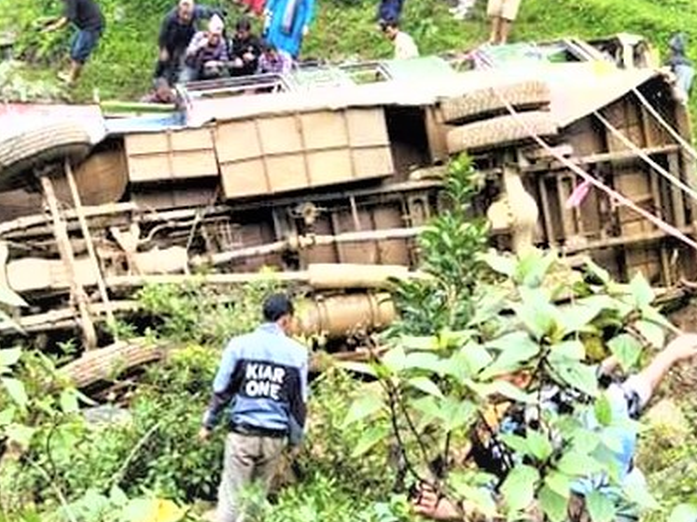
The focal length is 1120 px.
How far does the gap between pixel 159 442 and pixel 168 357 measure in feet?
2.92

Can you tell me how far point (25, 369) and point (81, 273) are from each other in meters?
4.37

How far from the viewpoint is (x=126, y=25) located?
12.2 m

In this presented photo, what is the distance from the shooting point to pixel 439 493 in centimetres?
255

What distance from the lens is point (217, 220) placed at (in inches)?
313

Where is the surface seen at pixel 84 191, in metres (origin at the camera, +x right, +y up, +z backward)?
(-1.83, 0.49, -7.78)

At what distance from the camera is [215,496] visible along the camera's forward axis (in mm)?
5981

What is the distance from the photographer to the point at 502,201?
8247 millimetres

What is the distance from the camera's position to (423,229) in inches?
314

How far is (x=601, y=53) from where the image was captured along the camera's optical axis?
9.62 metres

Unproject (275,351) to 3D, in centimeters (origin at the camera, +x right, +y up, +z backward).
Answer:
(-33, -41, -514)

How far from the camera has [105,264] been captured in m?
7.62

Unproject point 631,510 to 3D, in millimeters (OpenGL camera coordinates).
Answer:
(875, -771, -3463)

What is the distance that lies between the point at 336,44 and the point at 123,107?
3.95 m

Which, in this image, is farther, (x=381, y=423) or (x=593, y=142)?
(x=593, y=142)

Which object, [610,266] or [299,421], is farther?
[610,266]

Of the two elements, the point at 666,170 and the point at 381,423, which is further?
the point at 666,170

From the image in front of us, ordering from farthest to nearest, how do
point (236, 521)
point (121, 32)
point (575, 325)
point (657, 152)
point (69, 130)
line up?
point (121, 32) > point (657, 152) > point (69, 130) > point (236, 521) > point (575, 325)

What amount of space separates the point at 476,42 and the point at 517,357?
1004 centimetres

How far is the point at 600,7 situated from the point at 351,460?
8.08 m

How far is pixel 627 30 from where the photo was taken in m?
12.3

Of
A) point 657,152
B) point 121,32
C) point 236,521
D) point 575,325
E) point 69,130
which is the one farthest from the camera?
point 121,32

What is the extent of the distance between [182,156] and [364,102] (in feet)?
4.48
